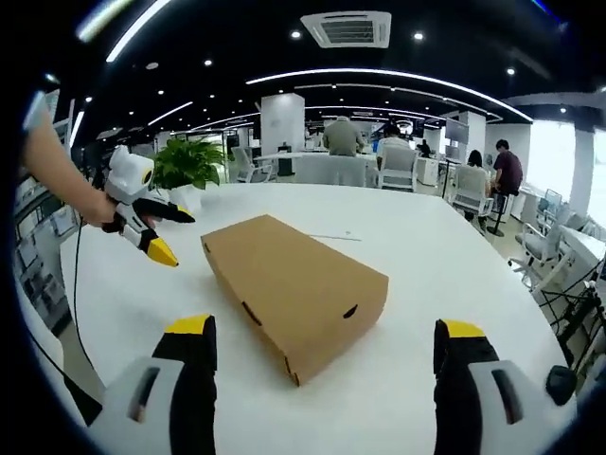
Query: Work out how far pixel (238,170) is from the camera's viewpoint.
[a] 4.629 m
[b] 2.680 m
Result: [b] 2.680 m
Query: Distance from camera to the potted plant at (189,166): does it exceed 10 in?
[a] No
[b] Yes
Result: [b] Yes
